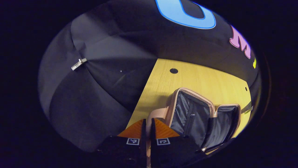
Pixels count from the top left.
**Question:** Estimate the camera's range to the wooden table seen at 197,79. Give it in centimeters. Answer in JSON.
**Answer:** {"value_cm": 34.8}

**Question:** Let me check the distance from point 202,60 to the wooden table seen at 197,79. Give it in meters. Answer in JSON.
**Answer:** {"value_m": 0.179}

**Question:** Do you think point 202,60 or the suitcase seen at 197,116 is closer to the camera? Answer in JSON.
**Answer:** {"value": "suitcase seen at 197,116"}

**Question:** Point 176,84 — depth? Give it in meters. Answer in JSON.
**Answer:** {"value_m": 0.338}

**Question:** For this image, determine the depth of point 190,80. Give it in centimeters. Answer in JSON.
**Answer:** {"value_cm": 34.7}

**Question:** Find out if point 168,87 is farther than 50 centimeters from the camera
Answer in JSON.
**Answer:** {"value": false}

